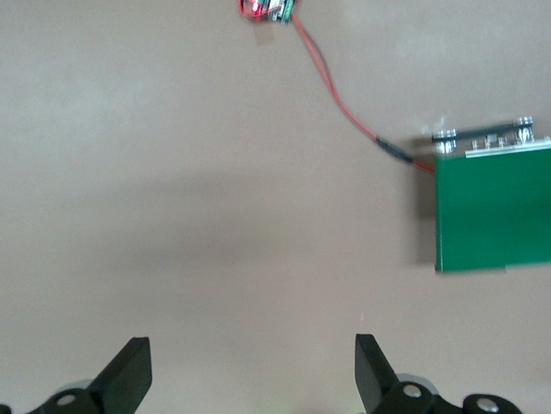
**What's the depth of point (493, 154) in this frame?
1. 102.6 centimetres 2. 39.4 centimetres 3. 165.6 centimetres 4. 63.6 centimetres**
2

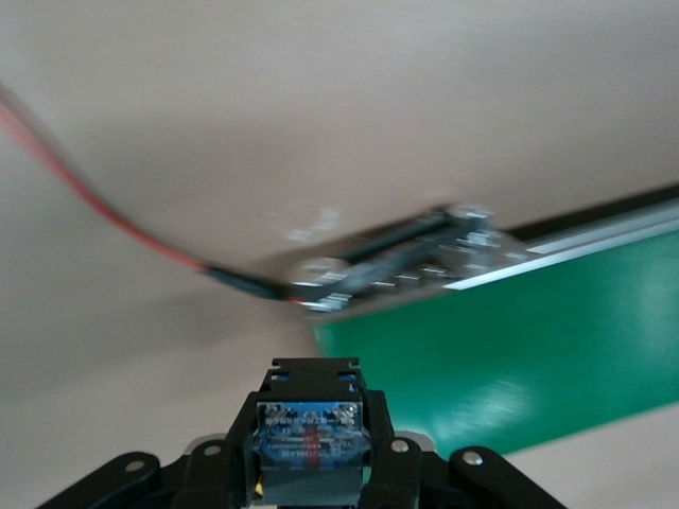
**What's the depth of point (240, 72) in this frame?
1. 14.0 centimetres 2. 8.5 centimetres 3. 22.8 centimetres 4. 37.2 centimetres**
3

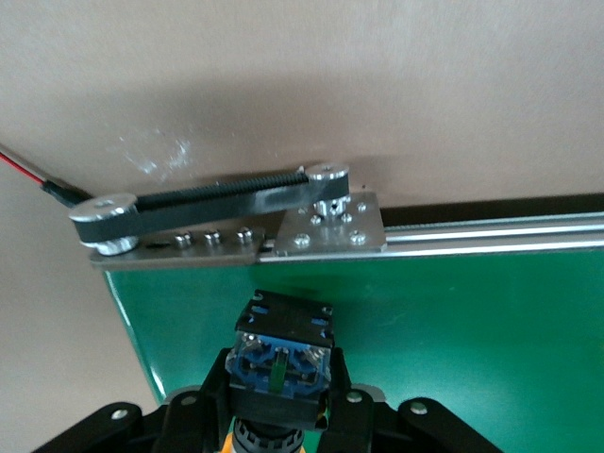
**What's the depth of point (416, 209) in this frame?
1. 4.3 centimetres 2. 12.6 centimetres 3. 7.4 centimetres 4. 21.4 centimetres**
4

